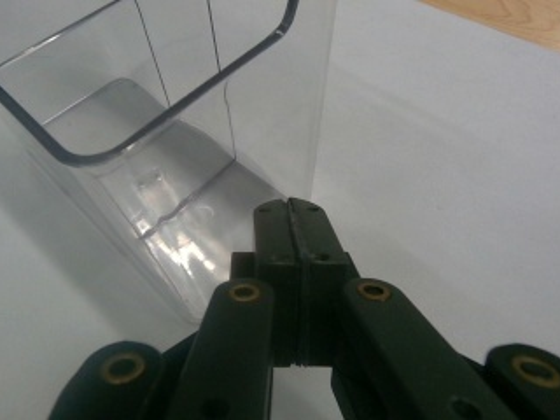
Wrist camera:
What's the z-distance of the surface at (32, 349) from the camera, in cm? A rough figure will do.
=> Approximately 12 cm.
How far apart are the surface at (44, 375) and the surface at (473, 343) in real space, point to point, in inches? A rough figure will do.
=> Approximately 5 in.
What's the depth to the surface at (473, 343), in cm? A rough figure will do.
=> Approximately 12 cm.
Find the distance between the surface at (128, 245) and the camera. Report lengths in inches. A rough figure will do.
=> Approximately 5 in.
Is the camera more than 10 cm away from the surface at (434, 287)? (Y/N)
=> Y.
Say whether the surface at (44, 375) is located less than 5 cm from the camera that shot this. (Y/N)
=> N.
